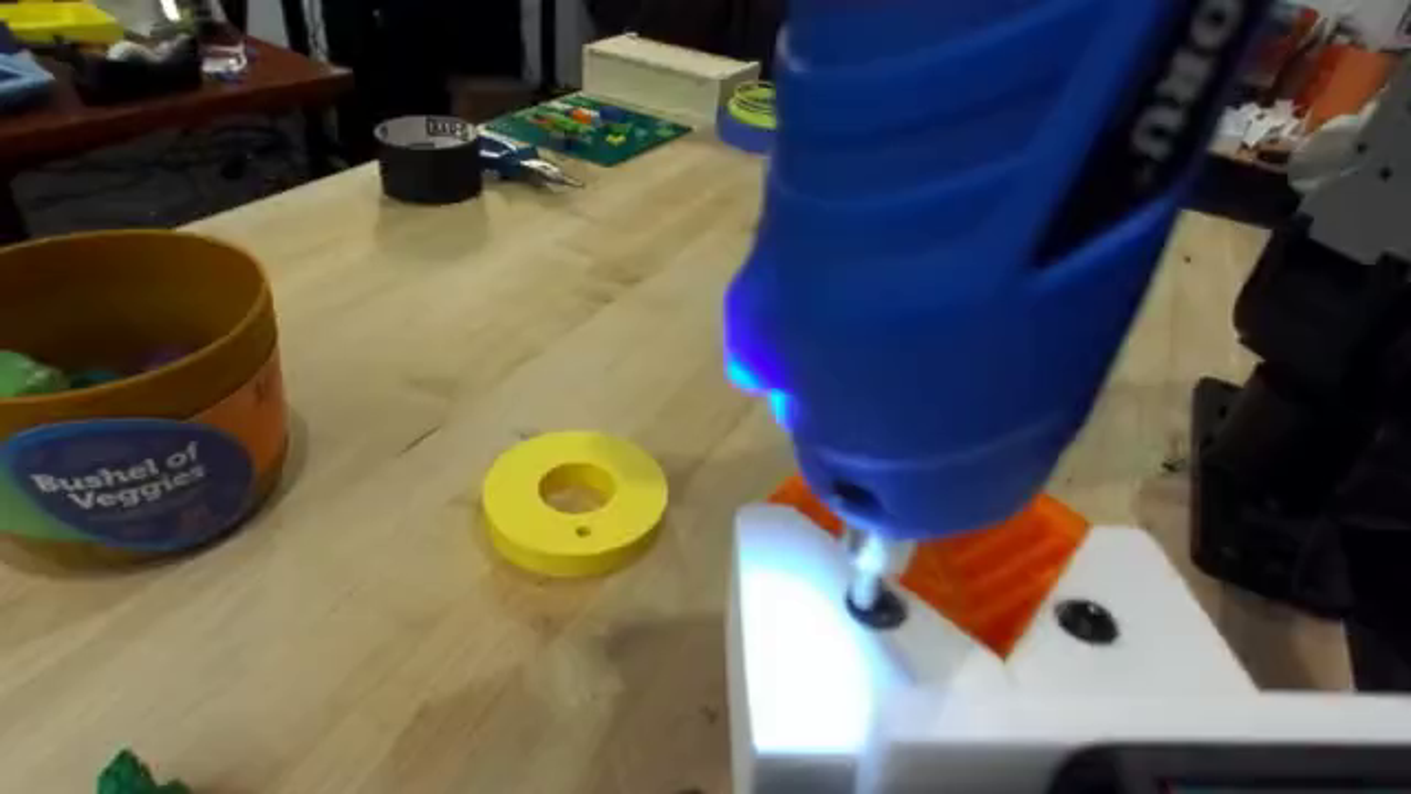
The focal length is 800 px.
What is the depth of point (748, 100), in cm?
90.3
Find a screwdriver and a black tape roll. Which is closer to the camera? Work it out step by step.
Screwdriver: pixel (971, 243), depth ≈ 9.1 cm
Black tape roll: pixel (431, 159), depth ≈ 65.4 cm
Compare the depths: 9.1 < 65.4
Closer: screwdriver
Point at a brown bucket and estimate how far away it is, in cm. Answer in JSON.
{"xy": [155, 409], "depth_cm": 30.1}
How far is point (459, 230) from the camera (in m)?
0.642
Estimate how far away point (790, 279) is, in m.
0.105
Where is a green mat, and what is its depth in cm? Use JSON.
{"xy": [585, 129], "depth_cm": 85.7}
